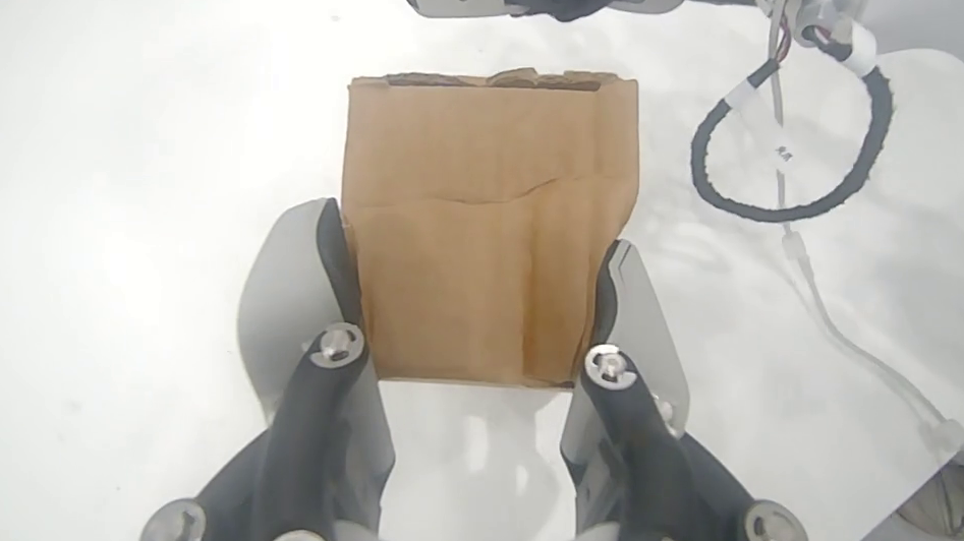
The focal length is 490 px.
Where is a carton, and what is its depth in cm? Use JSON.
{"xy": [487, 234], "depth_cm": 11.9}
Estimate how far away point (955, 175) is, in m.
0.281
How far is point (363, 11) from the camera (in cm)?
33.9
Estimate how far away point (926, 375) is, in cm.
23.8
